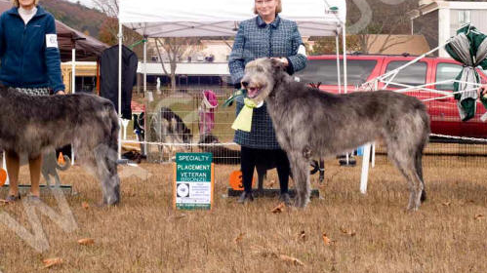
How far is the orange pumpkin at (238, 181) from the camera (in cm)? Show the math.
Edge pixels: (228, 182), (256, 182)
Actual size ≈ 27.6 cm
Size in pixels = 256 - 228 = 28 px
Focal length ≈ 760 px
Distance = focal length * actual size / size in pixels = 760 * 27.6 / 28 = 749.1 cm
